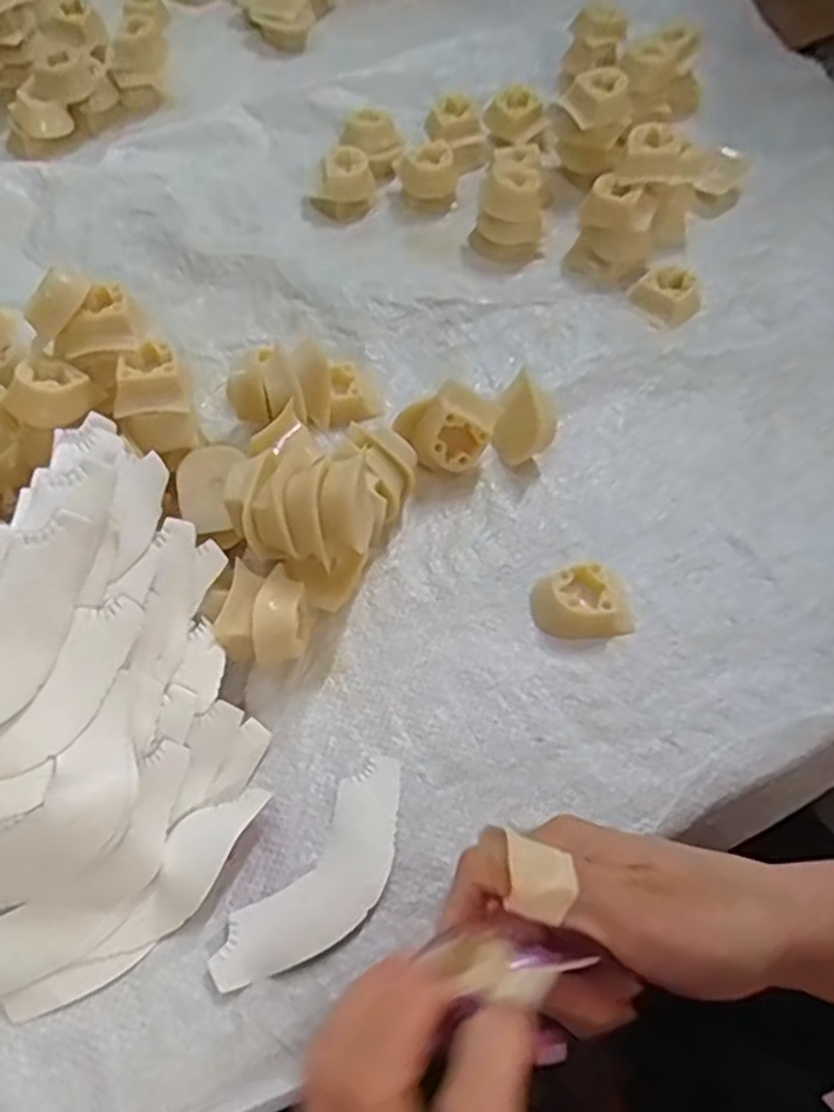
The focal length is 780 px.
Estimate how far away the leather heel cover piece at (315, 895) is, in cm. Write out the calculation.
Edge pixels: (400, 768), (216, 991)
True size ~ 12.3 cm
Apparent size = sqrt((400 - 216)**2 + (991 - 768)**2) = 289 px
Distance = focal length * true size / apparent size = 780 * 12.3 / 289 = 33.2 cm
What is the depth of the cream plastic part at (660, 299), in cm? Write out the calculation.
Edge pixels: (642, 275), (696, 313)
True size ~ 4.1 cm
Apparent size = sqrt((696 - 642)**2 + (313 - 275)**2) = 66 px
Distance = focal length * true size / apparent size = 780 * 4.1 / 66 = 48.5 cm
